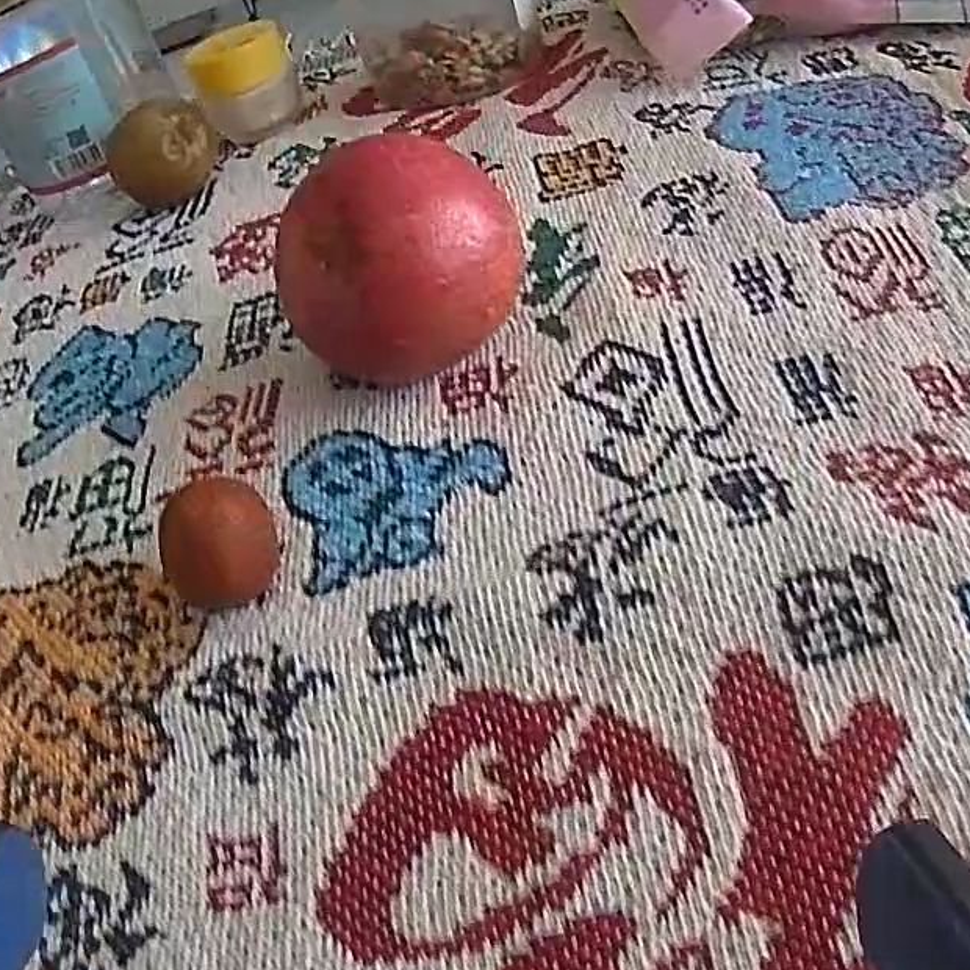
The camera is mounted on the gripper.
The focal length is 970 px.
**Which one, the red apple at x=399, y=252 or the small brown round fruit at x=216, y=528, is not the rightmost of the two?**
the small brown round fruit

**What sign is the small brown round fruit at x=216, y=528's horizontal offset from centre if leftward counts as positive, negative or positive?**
positive

